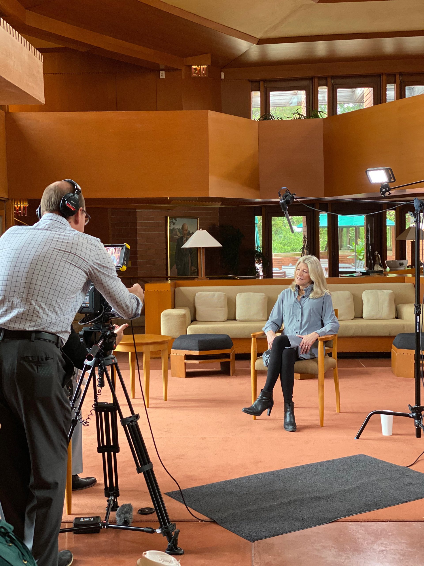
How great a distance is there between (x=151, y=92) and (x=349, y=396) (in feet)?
27.0

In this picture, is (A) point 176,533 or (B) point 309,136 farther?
(B) point 309,136

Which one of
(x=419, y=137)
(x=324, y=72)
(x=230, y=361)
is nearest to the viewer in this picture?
(x=230, y=361)

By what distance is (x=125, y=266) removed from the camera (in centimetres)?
268

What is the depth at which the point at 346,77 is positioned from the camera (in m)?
11.7

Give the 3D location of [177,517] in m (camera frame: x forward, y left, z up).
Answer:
(2.86, 0.17, -1.14)

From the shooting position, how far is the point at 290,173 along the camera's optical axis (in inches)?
378

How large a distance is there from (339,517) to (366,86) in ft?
34.4

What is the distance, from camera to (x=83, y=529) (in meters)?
2.69

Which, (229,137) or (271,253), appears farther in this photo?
(271,253)

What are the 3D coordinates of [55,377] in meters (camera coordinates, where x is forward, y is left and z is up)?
(2.08, 0.55, -0.33)

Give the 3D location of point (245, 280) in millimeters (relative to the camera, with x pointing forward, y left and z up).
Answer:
(7953, -451, 28)

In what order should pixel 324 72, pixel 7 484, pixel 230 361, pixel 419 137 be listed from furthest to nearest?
pixel 324 72 > pixel 419 137 > pixel 230 361 > pixel 7 484

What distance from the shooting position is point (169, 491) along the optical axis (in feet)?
10.5

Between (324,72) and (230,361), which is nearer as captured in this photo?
(230,361)

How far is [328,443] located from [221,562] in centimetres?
178

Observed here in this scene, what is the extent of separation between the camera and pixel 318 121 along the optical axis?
9602 millimetres

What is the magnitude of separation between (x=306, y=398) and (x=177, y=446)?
172 cm

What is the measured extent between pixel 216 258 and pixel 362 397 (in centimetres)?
775

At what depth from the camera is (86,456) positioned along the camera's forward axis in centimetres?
385

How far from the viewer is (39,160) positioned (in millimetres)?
8625

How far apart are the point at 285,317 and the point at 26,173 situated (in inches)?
211

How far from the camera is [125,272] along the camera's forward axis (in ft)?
38.3
